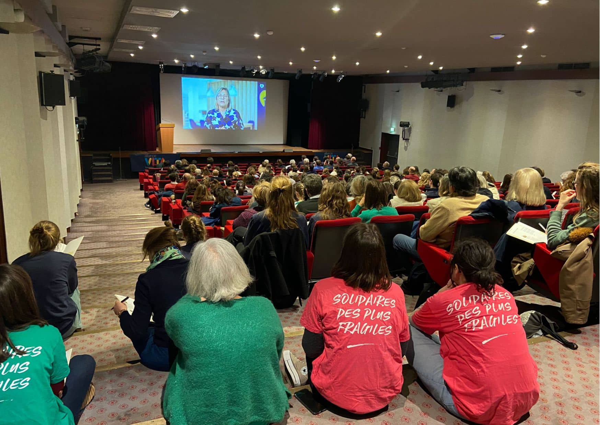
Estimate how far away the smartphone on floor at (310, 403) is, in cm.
210.7
